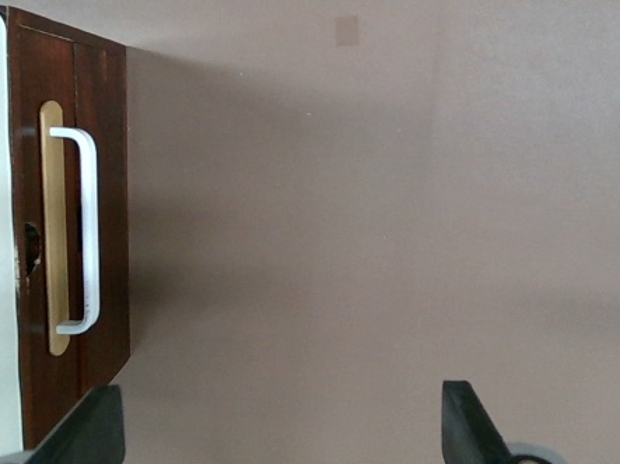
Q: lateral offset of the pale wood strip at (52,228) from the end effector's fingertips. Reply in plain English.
The left-right offset of the pale wood strip at (52,228) with respect to the end effector is 0.197 metres left.

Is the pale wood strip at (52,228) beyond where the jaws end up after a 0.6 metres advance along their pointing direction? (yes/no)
no

